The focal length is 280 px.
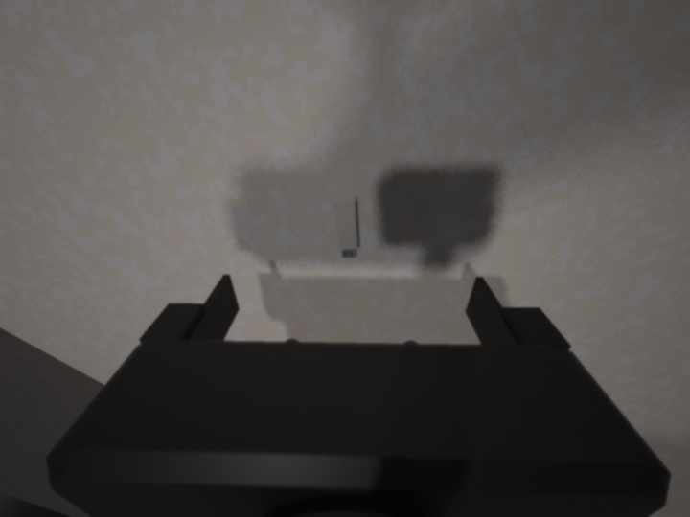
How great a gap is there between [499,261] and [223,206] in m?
0.164

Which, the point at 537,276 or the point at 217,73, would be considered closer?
the point at 217,73

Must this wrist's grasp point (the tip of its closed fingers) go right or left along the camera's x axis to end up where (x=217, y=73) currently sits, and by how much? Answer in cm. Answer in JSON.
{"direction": "left", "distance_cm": 6.0}

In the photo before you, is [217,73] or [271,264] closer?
[217,73]

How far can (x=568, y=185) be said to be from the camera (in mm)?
142

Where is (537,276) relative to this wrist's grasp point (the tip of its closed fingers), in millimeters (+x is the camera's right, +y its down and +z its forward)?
(115, -5, 40)

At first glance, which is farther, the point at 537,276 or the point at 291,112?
the point at 537,276

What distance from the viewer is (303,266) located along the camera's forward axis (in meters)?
0.174

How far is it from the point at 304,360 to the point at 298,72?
0.396 ft

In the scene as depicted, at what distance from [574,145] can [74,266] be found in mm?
296

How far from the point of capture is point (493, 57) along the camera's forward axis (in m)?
0.117

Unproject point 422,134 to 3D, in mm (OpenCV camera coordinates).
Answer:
(37, -59, 133)

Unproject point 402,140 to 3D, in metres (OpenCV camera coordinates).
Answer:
(0.028, -0.057, 0.135)

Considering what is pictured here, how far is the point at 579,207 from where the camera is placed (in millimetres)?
148

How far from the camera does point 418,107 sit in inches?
5.03

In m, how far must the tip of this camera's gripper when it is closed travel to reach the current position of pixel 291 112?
0.089

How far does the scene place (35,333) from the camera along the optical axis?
0.216 m

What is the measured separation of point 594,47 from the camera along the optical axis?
114 millimetres

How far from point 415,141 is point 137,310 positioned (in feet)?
0.706

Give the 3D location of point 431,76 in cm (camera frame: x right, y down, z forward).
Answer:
(3.8, -8.0, 12.2)

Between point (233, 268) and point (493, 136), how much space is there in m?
0.162

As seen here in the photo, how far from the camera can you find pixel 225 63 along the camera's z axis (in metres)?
0.122

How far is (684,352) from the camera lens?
0.197 metres

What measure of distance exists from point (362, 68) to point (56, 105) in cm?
14.7
